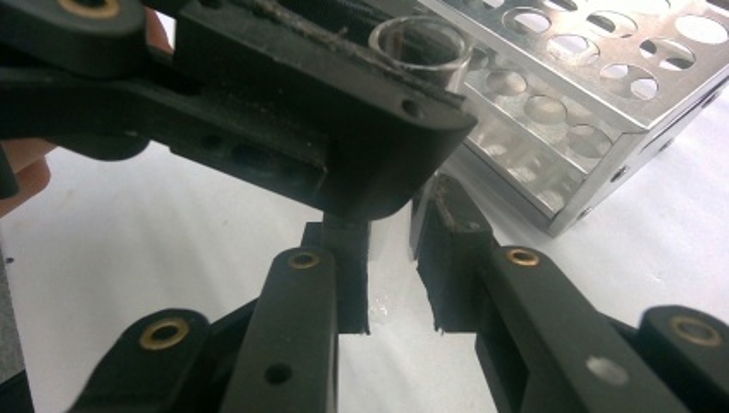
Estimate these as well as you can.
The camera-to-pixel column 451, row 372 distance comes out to 150 millimeters.
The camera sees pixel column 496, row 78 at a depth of 174 millimeters.
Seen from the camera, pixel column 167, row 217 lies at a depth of 194 millimeters.
